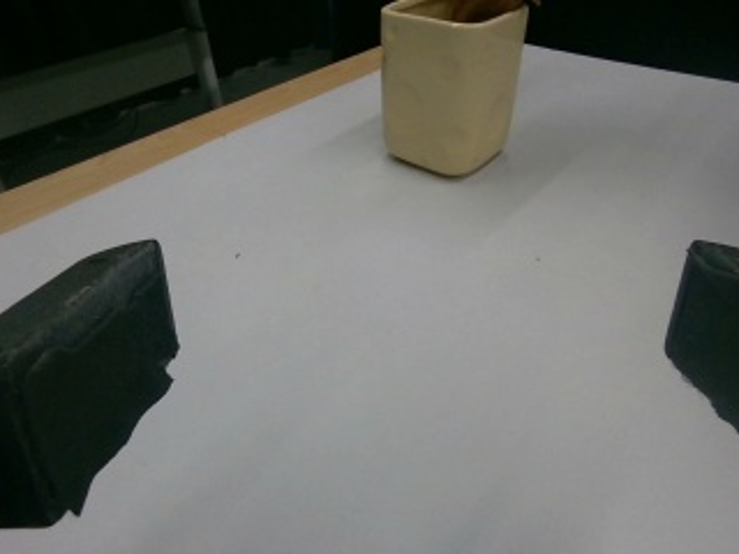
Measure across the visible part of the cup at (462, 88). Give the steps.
True size ≈ 9.7 cm
Edge pixels: (382, 88), (516, 88)
Size in the image = 516 - 382 = 134 px
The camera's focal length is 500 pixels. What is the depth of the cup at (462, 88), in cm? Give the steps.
Distance from the camera = focal length × true size / size in the image = 500 × 9.7 / 134 = 36.2 cm
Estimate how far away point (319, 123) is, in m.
0.460
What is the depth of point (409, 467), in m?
0.206
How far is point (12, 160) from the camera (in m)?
1.757
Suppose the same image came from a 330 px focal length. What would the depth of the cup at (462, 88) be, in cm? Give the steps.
Distance from the camera = focal length × true size / size in the image = 330 × 9.7 / 134 = 23.9 cm
